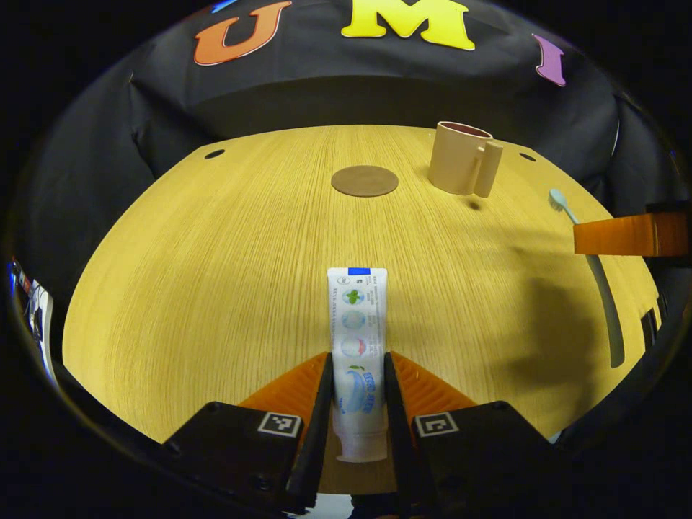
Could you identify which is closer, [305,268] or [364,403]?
[364,403]

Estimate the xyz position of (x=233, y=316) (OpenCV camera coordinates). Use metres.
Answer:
(-0.089, 0.049, 0.161)

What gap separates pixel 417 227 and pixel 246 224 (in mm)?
179

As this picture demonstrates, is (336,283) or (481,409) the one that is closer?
(481,409)

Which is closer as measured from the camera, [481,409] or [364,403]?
[481,409]

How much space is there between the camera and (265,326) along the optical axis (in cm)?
15.5

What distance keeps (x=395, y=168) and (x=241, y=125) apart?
1.470ft

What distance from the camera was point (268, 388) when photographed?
0.304 feet

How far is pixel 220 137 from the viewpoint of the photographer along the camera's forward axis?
0.474 m

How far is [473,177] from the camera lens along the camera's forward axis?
0.230 m

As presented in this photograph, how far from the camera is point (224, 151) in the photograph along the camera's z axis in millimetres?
411

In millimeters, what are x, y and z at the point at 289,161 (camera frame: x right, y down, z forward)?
(-94, -181, 336)

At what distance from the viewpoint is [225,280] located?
0.185 metres

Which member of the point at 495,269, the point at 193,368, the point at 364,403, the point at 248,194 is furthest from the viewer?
the point at 248,194

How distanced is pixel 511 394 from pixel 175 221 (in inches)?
16.34

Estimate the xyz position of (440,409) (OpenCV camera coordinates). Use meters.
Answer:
(0.039, 0.072, 0.072)

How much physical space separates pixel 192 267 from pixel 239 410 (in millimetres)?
182

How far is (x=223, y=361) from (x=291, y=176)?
269mm

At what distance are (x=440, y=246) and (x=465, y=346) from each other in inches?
4.09

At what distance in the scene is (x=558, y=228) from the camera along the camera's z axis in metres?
0.213

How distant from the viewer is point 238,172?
325 mm

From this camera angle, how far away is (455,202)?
0.803 ft

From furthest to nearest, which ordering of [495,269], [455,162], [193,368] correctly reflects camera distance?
1. [455,162]
2. [495,269]
3. [193,368]
